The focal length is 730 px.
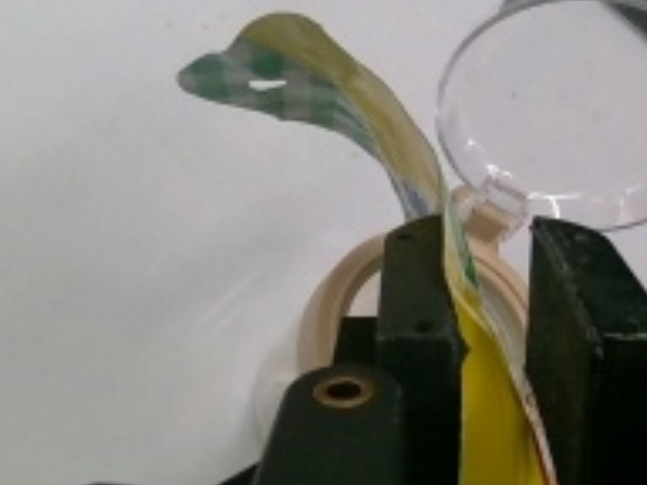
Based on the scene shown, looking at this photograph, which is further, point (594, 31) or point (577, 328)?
point (594, 31)

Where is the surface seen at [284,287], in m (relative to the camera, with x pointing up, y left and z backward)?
(-0.019, 0.015, -0.309)

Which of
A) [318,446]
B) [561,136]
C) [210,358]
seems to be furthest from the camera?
[210,358]

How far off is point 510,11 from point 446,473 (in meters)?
0.135

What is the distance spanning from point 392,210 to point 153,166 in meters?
0.105

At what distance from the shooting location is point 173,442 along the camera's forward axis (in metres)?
0.272

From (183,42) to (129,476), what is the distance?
0.624 ft

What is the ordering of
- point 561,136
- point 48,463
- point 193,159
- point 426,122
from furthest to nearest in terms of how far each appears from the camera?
point 426,122 → point 193,159 → point 48,463 → point 561,136

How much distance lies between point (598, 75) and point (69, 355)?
0.669 ft

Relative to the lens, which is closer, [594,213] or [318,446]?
[318,446]

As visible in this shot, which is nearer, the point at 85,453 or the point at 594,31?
the point at 594,31

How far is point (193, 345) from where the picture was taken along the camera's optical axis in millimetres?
289

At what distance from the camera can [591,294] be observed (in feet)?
0.273

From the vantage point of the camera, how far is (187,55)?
1.121 feet

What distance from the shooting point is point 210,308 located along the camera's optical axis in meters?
0.297

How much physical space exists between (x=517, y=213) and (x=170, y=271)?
0.469ft

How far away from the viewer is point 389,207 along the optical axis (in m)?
0.338

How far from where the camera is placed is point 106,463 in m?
0.264

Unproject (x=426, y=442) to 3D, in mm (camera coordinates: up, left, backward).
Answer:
(-22, -12, -80)

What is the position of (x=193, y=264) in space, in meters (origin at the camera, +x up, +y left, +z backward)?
(-0.009, 0.051, -0.302)

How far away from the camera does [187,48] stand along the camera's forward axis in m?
0.343

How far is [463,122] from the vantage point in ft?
0.687

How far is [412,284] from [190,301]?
0.213 metres
